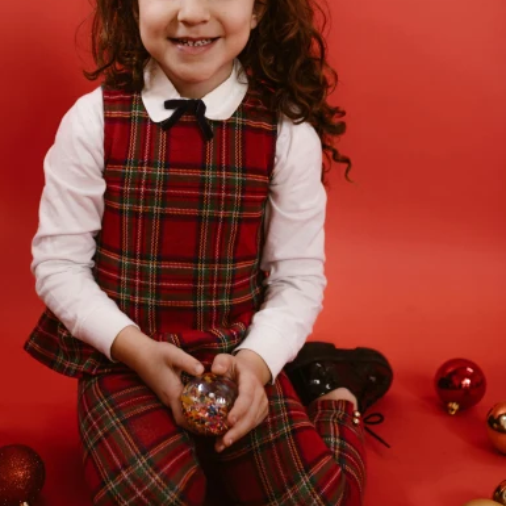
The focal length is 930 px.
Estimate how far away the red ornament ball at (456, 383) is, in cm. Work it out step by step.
Endpoints: (456, 358), (456, 415)
Actual size ≈ 10.1 cm
Apparent size = 415 - 358 = 57 px
Distance = focal length · actual size / apparent size = 930 · 10.1 / 57 = 164.8 cm
